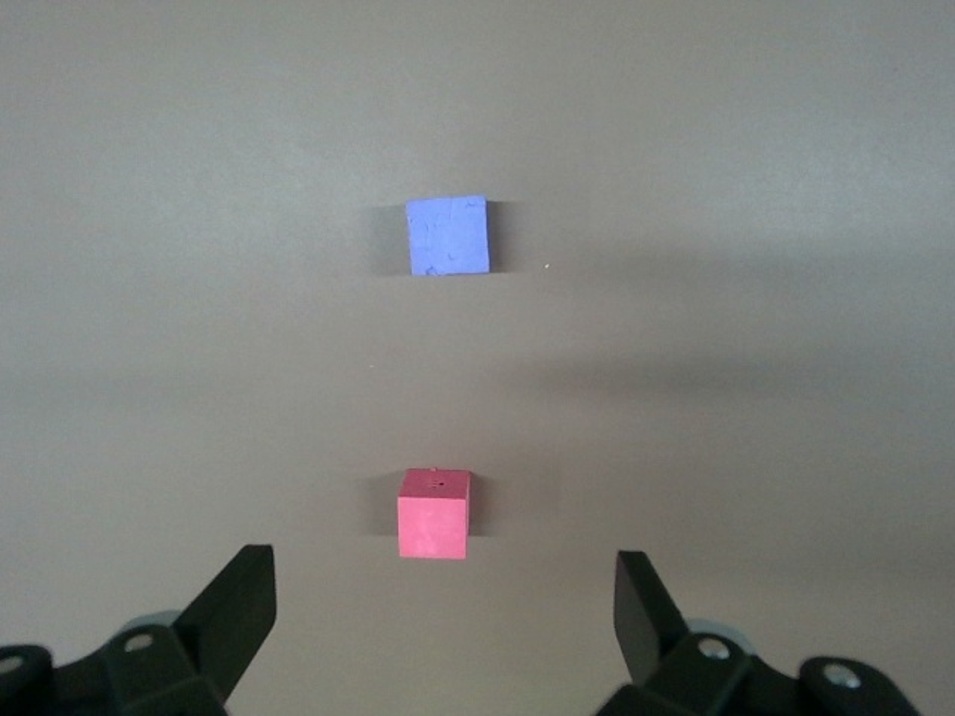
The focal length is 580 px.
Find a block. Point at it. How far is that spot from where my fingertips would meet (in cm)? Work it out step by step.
Where the fingertips would meet: at (445, 582), depth ≈ 16.4 cm
Block: at (436, 495), depth ≈ 50.8 cm
Ahead = object depth - fingertip depth = 50.8 - 16.4 = 34.4 cm
Right of the fingertips ≈ -3.0 cm
Down from the fingertips ≈ 5.3 cm
Distance = sqrt(ahead^2 + right^2 + down^2) = sqrt(34.4^2 + (-3.0)^2 + 5.3^2) = 34.9 cm
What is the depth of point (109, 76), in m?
0.485
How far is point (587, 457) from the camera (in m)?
0.552
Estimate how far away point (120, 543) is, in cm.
58.5
